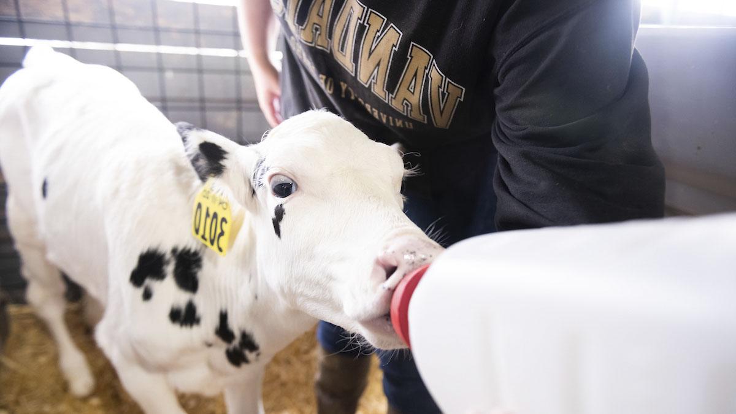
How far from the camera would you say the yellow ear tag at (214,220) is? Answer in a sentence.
The depth of the yellow ear tag at (214,220) is 64.6 cm.
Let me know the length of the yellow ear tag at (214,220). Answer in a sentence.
The estimate for the length of the yellow ear tag at (214,220) is 8.7 cm.
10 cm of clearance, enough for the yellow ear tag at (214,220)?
Yes.
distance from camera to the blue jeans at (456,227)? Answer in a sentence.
The range from the camera to the blue jeans at (456,227) is 78.6 cm.
